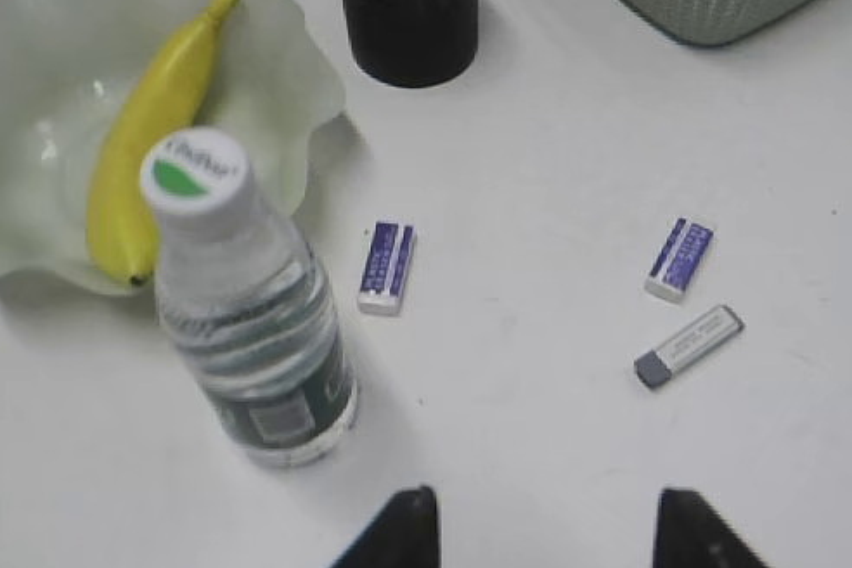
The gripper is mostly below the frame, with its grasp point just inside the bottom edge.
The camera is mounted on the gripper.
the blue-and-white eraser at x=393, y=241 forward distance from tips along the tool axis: 32.1 cm
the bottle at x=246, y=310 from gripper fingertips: 19.5 cm
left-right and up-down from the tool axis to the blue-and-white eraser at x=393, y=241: left: 7.3 cm and down: 4.7 cm
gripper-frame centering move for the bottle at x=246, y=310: left: 9.8 cm and down: 2.7 cm
